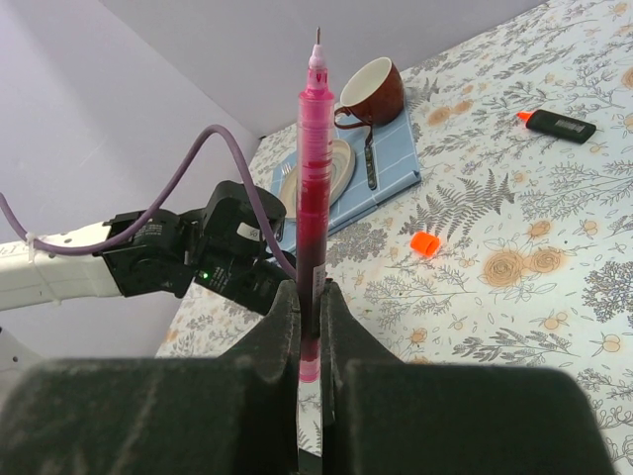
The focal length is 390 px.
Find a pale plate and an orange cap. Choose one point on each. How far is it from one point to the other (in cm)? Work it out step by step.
Pale plate: pixel (343, 157), depth ≈ 72.8 cm
Orange cap: pixel (425, 242), depth ≈ 49.0 cm
Difference across the image ≈ 18.1 cm
Depth difference = 72.8 − 49.0 = 23.8 cm
Distance = √(difference across the image² + depth difference²) = √(18.1² + 23.8²) = 29.9 cm
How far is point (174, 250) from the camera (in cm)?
35.9
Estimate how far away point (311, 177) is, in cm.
10.5
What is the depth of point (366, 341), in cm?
8.9
